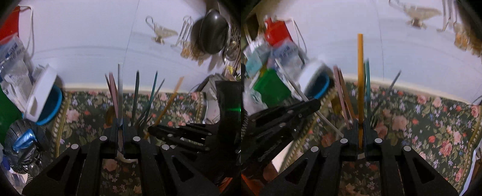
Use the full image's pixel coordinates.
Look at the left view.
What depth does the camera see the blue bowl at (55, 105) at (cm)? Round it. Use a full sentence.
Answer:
From the viewpoint of this photo, the blue bowl at (55, 105) is 26 cm away.
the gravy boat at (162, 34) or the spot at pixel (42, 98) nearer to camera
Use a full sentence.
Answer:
Between the gravy boat at (162, 34) and the spot at pixel (42, 98), the one more in the foreground is the spot at pixel (42, 98).
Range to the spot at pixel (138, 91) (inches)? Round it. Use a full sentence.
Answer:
The spot at pixel (138, 91) lies at roughly 16 in from the camera.
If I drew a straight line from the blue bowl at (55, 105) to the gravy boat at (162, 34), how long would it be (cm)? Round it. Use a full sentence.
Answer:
The actual distance between the blue bowl at (55, 105) and the gravy boat at (162, 34) is close to 44 cm.
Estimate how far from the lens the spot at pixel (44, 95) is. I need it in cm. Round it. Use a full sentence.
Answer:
In camera coordinates, the spot at pixel (44, 95) has a depth of 17 cm.
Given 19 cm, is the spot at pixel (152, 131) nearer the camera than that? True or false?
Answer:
True.
